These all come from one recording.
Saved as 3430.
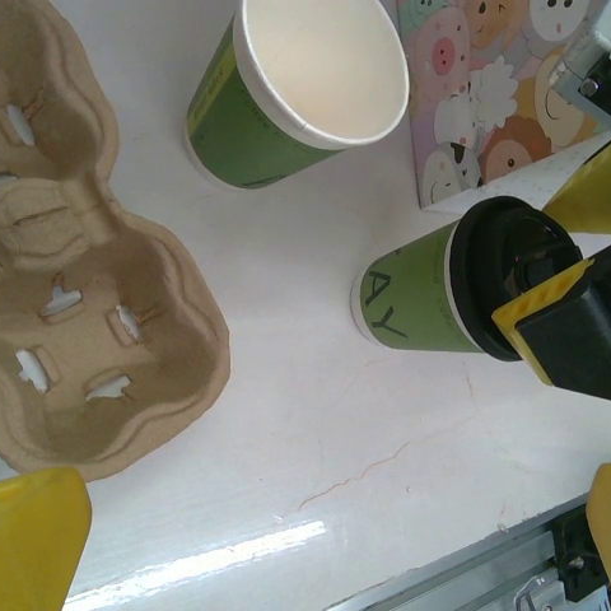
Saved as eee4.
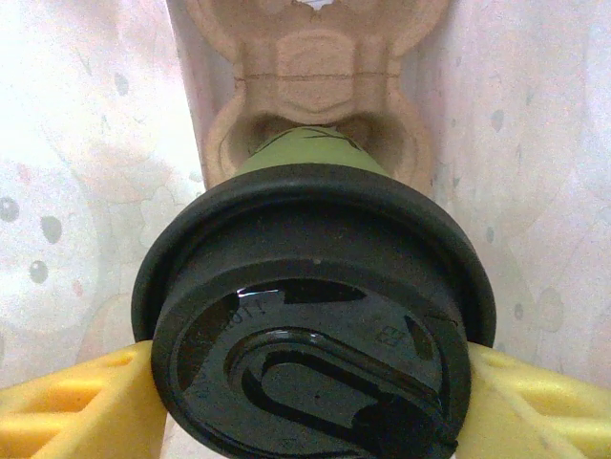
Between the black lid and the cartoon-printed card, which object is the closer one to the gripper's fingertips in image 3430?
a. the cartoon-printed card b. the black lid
b. the black lid

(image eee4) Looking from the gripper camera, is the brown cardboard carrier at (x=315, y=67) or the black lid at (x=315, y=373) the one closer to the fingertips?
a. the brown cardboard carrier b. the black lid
b. the black lid

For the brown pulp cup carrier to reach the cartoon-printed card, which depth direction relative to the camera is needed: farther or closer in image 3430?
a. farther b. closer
a. farther

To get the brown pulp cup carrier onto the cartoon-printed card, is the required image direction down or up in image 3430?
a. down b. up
b. up

